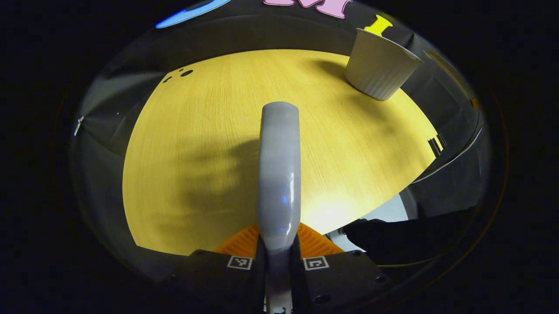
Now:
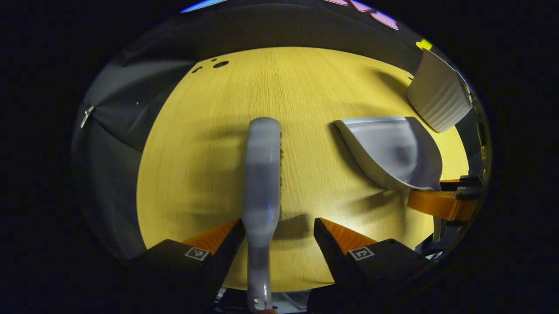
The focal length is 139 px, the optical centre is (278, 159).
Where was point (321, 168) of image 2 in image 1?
hidden
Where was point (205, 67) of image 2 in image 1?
[174, 77]
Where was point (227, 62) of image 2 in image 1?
[191, 71]
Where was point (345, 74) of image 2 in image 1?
[289, 69]
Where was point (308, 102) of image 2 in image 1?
[254, 94]
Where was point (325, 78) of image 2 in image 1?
[270, 75]
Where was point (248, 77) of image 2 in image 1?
[208, 82]
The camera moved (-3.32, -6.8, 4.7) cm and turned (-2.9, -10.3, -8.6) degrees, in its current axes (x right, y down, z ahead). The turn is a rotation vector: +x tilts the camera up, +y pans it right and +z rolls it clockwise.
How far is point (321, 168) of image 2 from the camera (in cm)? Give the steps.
Match in image 1: hidden, so can't triangulate
Depth ≈ 18.3 cm
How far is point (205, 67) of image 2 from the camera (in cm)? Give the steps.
Match in image 1: (174, 77)
Lens distortion: too large to triangulate
Depth ≈ 32.8 cm
